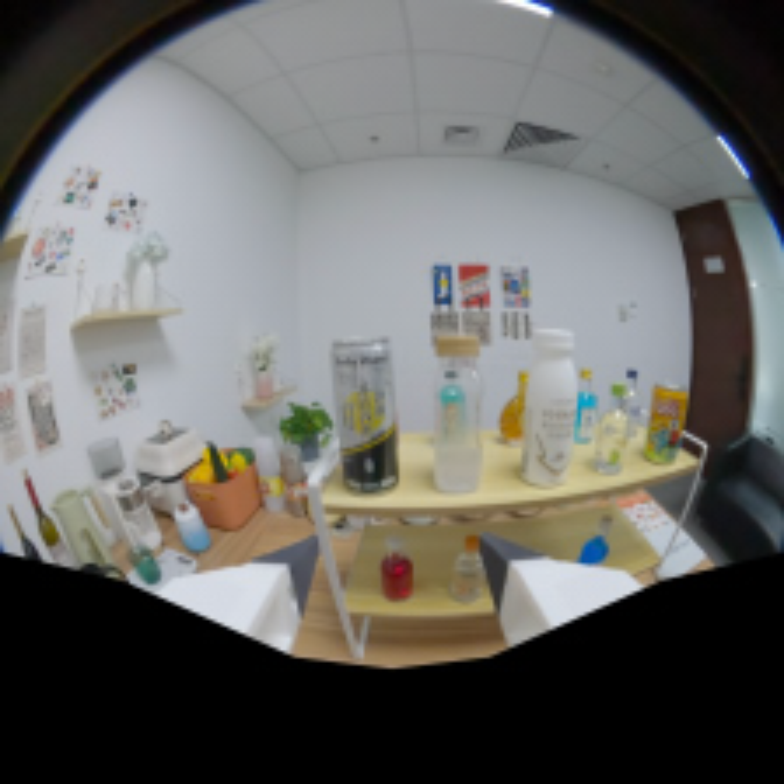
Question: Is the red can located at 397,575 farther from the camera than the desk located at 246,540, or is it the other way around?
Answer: That's the desk.

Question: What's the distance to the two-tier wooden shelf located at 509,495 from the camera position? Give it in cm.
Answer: Roughly 26.0 cm from the viewpoint.

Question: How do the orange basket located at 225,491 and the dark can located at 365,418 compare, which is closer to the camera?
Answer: Closer: the dark can

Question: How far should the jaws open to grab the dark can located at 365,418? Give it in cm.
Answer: Somewhere near 4.9 cm.

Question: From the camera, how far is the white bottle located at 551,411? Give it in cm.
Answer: Estimated at 24.7 cm.

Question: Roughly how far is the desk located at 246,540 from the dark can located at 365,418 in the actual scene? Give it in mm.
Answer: Estimated: 627 mm.

